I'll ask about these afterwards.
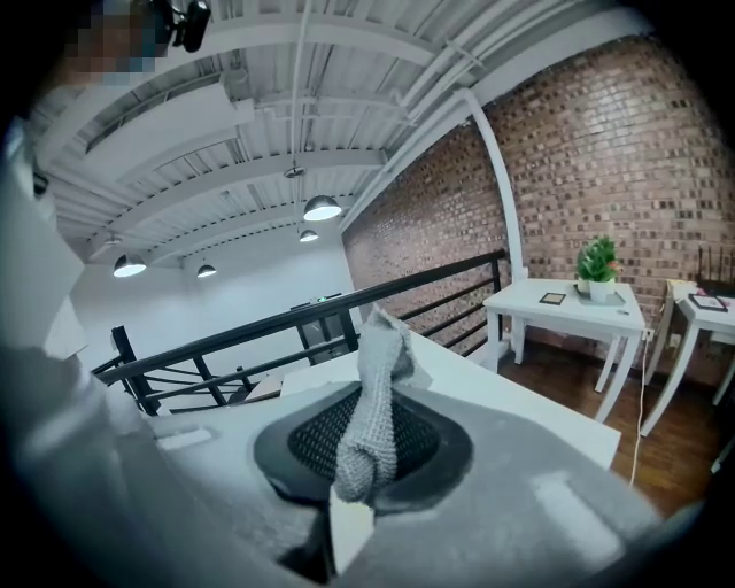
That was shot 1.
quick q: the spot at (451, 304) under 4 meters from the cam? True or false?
True.
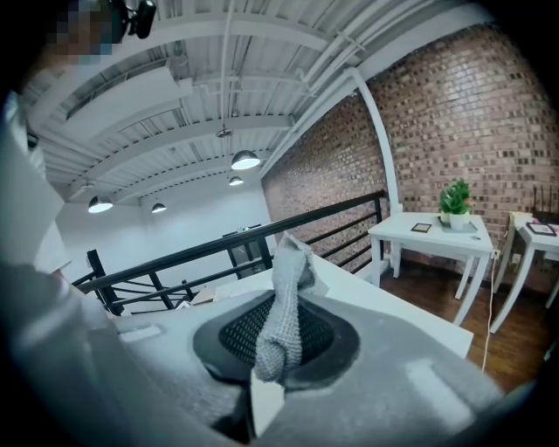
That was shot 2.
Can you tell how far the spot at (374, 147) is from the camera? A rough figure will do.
1.3 meters.
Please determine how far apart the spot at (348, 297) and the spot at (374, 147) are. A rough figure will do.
1.8 meters.
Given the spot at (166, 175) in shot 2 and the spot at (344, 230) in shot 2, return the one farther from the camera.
The spot at (166, 175) in shot 2.
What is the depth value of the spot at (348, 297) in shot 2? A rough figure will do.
0.4 meters.
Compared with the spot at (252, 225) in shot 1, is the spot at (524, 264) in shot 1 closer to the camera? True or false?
True.
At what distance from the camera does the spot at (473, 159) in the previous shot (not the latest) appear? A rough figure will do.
1.3 meters.
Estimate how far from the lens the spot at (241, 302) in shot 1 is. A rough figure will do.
4.6 meters.
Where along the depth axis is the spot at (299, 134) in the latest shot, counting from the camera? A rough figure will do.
2.5 meters.
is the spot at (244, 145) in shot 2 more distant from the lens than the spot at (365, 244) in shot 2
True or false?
True.
